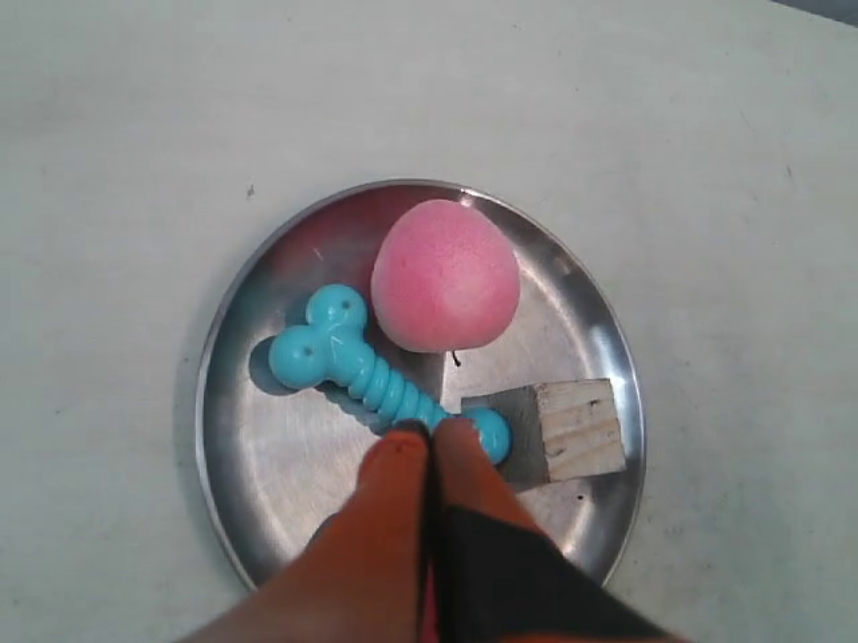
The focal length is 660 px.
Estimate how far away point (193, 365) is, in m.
0.312
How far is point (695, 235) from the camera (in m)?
0.490
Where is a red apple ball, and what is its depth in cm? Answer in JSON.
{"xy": [445, 288], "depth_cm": 30.2}
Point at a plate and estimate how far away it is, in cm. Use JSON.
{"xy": [278, 449], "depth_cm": 31.2}
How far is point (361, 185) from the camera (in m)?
0.379
